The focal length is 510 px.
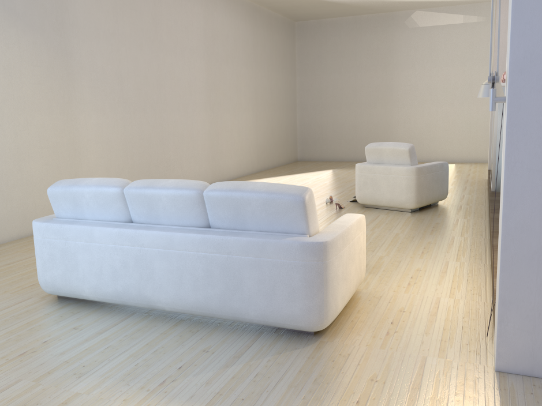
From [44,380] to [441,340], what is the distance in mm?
2057

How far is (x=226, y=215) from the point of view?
3.00m

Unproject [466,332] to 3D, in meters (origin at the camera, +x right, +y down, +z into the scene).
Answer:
(1.10, 0.73, 2.90)

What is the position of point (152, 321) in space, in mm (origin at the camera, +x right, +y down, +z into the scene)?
(-735, 733, 3166)

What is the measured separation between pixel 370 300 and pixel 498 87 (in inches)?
61.1

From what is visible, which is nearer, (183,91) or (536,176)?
(536,176)

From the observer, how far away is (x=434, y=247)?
470 cm

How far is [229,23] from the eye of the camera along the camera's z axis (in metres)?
9.74

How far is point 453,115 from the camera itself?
39.5 ft

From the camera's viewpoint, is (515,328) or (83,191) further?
(83,191)

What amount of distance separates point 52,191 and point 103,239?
1.80ft

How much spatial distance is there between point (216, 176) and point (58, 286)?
616 centimetres

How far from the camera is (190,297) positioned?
10.0ft

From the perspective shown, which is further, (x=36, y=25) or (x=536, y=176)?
(x=36, y=25)

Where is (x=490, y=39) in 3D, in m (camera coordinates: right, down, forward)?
(1.06, -0.79, 2.47)

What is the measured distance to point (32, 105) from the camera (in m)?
5.56

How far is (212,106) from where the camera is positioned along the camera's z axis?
9.25 metres

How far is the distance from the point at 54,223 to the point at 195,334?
1.25 meters

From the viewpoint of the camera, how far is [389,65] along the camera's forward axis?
488 inches

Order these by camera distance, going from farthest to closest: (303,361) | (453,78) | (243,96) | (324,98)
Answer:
(324,98)
(453,78)
(243,96)
(303,361)

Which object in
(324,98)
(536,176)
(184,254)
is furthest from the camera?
(324,98)

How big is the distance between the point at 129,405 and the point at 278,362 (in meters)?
0.75

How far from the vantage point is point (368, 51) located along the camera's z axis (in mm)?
12525
